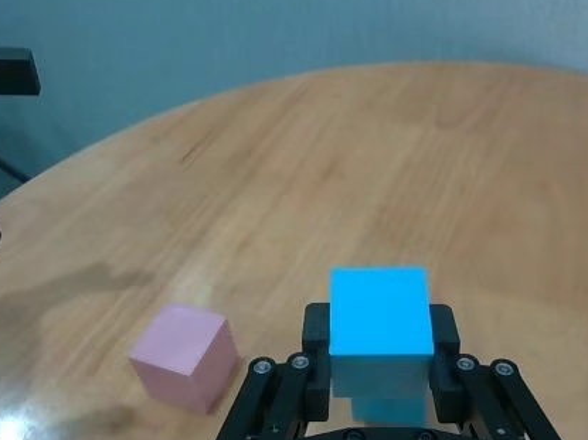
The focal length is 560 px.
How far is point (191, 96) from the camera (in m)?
0.81
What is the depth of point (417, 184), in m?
0.35
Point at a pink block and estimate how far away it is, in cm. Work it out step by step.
Location: (186, 352)
Edge pixels: (163, 400), (207, 311)
Apparent span = sqrt((207 - 163)^2 + (400 - 311)^2) = 99 px
Physical span ≈ 4.2 cm
Distance = focal length * physical span / apparent span = 560 * 4.2 / 99 = 23.8 cm
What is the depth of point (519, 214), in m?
0.32
